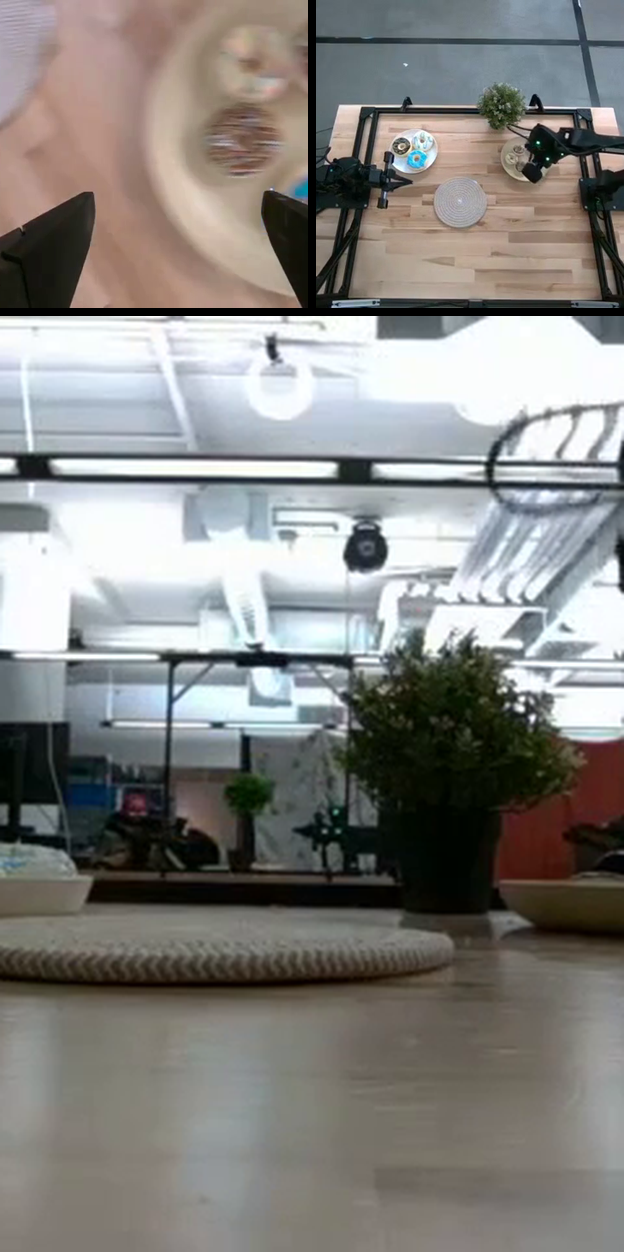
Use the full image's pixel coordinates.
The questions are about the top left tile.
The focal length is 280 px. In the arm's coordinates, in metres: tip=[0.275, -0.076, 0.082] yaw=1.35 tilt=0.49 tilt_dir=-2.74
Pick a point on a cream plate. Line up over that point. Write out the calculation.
Cream plate: pixel (182, 175)
Going straight down, the gripper lands at: (211, 184)
Offset right in the image ≈ -0.020 m
Offset up in the image ≈ 0.008 m
Image right, in the arm's axes = (cos(yaw), sin(yaw)) = (cos(1.35), sin(1.35)) = (0.219, 0.976)
Image up, in the arm's axes = (-sin(yaw), cos(yaw)) = (-0.976, 0.219)
Move = offset right * image right + offset up * image up = -0.020 * (0.219, 0.976) + 0.008 * (-0.976, 0.219) = (-0.012, -0.018) m
Goal = tip + move = (0.275, -0.076) + (-0.012, -0.018) = (0.263, -0.094) m
Distance to move = sqrt((-0.012)^2 + (-0.018)^2) = 0.022 m
Already lined up (within 0.02 m)? 0.022 >= 0.02, so no
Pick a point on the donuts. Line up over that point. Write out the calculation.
Donuts: pixel (243, 138)
Going straight down, the gripper lands at: (211, 184)
Offset right in the image ≈ 0.023 m
Offset up in the image ≈ 0.033 m
Image right, in the arm's axes = (cos(yaw), sin(yaw)) = (cos(1.35), sin(1.35)) = (0.219, 0.976)
Image up, in the arm's axes = (-sin(yaw), cos(yaw)) = (-0.976, 0.219)
Move = offset right * image right + offset up * image up = 0.023 * (0.219, 0.976) + 0.033 * (-0.976, 0.219) = (-0.027, 0.030) m
Goal = tip + move = (0.275, -0.076) + (-0.027, 0.030) = (0.248, -0.046) m
Distance to move = sqrt((-0.027)^2 + 0.030^2) = 0.040 m
Already lined up (within 0.02 m)? 0.040 >= 0.02, so no
